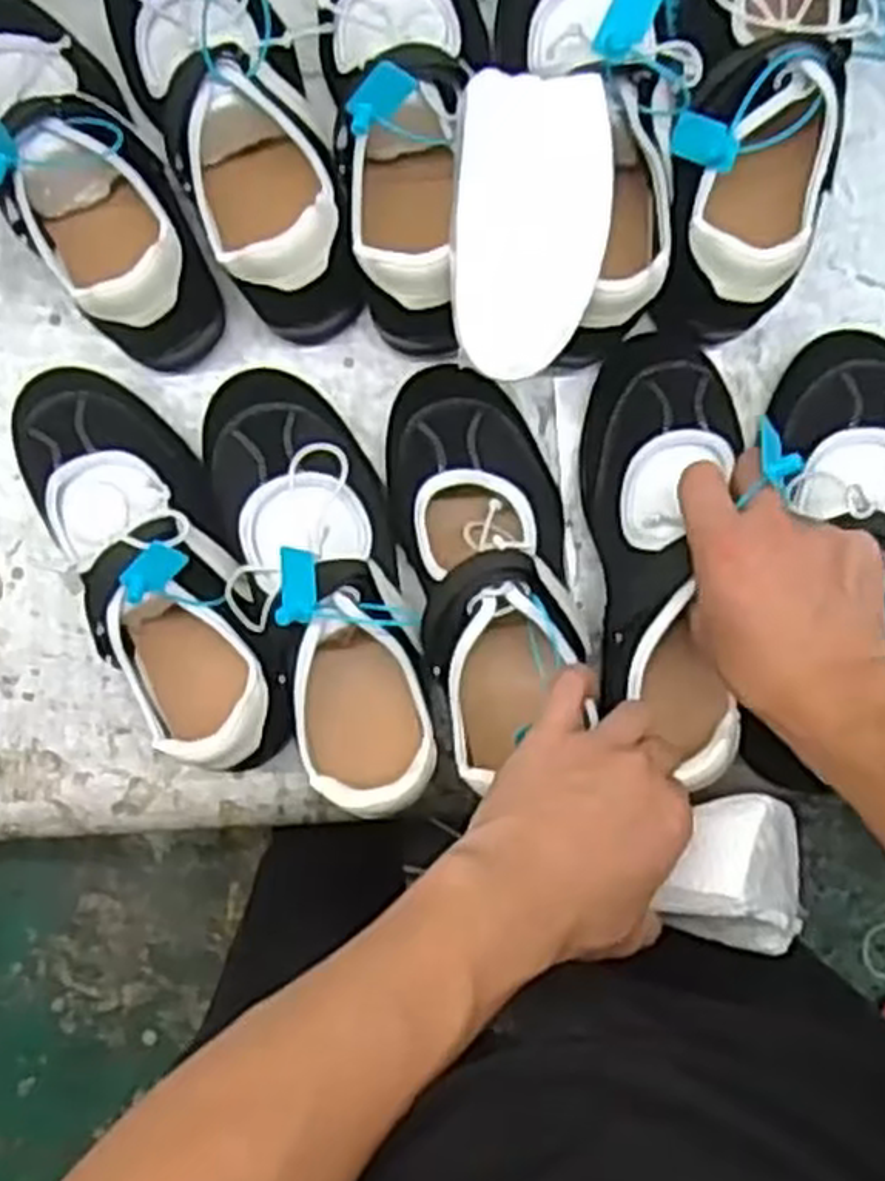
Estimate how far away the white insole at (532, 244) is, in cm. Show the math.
Edge pixels: (530, 73), (516, 381)
Actual size across the view ≈ 14.1 cm
Apparent size = √((530 − 516)² + (381 − 73)²) = 308 px
Focal length ≈ 1090 px
Depth = focal length × actual size ÷ apparent size = 1090 × 14.1 ÷ 308 = 49.9 cm
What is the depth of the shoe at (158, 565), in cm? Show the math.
Edge pixels: (58, 368), (248, 770)
Actual size across the view ≈ 24.3 cm
Apparent size = √((248 − 58)² + (770 − 368)²) = 445 px
Depth = focal length × actual size ÷ apparent size = 1090 × 24.3 ÷ 445 = 59.5 cm
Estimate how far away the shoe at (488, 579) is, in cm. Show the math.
Edge pixels: (421, 370), (509, 752)
Actual size across the view ≈ 21.2 cm
Apparent size = √((509 − 421)² + (752 − 370)²) = 392 px
Depth = focal length × actual size ÷ apparent size = 1090 × 21.2 ÷ 392 = 58.9 cm
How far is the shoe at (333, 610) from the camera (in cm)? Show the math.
Edge pixels: (268, 370), (375, 817)
Actual size across the view ≈ 24.3 cm
Apparent size = √((375 − 268)² + (817 − 370)²) = 460 px
Depth = focal length × actual size ÷ apparent size = 1090 × 24.3 ÷ 460 = 57.6 cm
